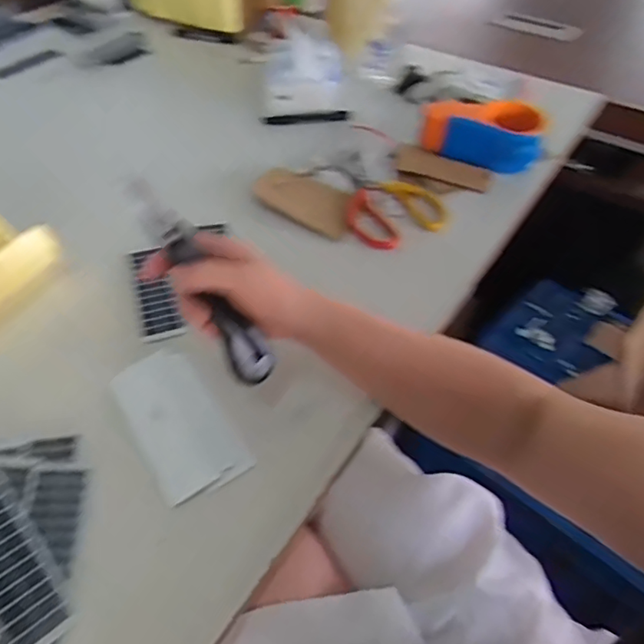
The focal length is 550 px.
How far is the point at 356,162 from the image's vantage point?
0.707m

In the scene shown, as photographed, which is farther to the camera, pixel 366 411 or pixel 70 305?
pixel 70 305

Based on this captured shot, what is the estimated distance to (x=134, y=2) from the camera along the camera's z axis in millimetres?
1003

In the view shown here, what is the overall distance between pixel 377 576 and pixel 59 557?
9.37 inches

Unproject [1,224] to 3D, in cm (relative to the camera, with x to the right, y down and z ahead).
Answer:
(-33.8, -10.3, 56.4)

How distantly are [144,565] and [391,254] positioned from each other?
1.278 feet

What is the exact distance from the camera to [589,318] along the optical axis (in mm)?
1077

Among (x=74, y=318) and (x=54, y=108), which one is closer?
(x=74, y=318)

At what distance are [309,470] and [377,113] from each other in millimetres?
561

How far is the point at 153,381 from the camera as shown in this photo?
49.0 cm

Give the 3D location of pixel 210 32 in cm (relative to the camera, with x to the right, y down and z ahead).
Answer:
(-20.2, -52.4, 96.5)

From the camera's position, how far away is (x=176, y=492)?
0.431 m

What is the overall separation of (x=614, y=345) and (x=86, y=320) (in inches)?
36.23

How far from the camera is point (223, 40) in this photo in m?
0.966

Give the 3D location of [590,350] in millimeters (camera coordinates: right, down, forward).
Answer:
(489, 50, 1040)

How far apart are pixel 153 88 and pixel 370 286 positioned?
0.577m

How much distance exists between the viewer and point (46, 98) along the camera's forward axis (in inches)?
35.13

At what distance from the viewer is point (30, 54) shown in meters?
0.892

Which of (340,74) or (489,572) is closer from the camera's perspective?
(489,572)

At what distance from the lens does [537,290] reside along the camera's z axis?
110.9 centimetres

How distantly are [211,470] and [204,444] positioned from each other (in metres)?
0.022

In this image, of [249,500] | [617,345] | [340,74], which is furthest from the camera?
[617,345]

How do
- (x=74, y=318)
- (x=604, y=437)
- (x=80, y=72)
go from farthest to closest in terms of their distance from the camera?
(x=80, y=72) > (x=74, y=318) > (x=604, y=437)
